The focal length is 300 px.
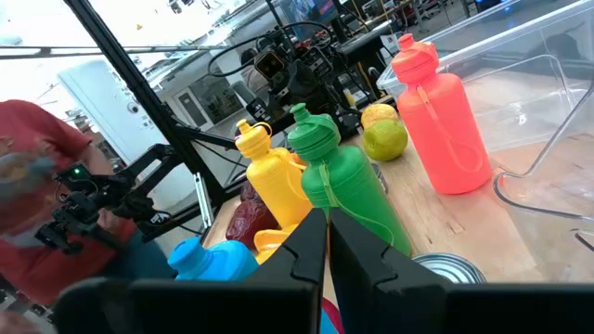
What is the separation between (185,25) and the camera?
4.43m

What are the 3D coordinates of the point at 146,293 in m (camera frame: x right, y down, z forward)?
(-0.018, 0.015, 0.035)

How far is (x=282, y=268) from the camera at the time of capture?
0.205 ft

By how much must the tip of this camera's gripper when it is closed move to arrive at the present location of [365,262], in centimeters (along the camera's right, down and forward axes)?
(0.5, 0.2, -4.3)

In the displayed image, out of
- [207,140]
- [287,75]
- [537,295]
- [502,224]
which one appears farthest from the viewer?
[207,140]

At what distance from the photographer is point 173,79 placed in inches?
182.35

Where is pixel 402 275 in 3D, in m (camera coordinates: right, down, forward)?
(0.021, 0.022, 0.060)

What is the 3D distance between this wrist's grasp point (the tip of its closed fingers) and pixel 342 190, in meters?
0.17

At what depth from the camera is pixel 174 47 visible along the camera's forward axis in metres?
4.44

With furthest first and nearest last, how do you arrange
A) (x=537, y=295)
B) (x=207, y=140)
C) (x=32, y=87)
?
(x=32, y=87), (x=207, y=140), (x=537, y=295)

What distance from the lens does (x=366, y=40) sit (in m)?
1.17

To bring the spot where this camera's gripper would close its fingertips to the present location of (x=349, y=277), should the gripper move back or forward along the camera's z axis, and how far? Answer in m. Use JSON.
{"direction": "back", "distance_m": 0.033}

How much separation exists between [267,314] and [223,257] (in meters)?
0.11

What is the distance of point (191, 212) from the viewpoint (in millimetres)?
856

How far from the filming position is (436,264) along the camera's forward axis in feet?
0.85

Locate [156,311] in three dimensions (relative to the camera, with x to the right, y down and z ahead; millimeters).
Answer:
(-17, 17, 35)

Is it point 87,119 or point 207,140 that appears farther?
point 87,119

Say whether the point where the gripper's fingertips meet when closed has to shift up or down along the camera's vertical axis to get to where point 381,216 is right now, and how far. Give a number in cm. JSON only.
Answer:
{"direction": "down", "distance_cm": 3.0}

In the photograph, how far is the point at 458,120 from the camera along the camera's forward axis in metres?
0.32

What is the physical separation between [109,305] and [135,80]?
0.78 metres

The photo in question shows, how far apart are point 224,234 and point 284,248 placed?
596 millimetres

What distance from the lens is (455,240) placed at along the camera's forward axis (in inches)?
12.38

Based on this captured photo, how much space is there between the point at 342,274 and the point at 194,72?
5.15m

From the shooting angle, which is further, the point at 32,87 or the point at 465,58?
the point at 32,87

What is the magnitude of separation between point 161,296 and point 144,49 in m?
5.07

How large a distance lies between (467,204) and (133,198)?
31.71 inches

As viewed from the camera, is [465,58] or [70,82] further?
[70,82]
